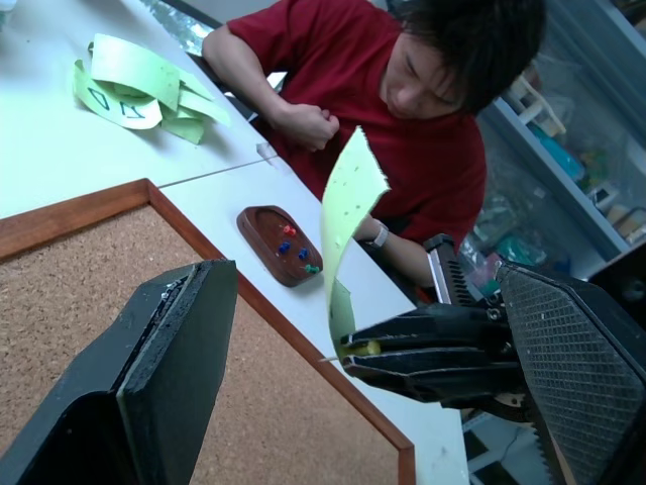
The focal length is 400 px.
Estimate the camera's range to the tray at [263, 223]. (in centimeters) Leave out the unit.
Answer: 39.9
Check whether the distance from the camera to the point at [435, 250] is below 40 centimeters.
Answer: Yes.
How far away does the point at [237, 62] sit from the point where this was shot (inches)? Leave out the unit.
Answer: 29.7
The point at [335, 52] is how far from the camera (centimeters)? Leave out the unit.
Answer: 76.5
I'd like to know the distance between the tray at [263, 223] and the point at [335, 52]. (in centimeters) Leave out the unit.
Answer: 51.4
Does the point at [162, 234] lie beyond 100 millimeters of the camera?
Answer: Yes.
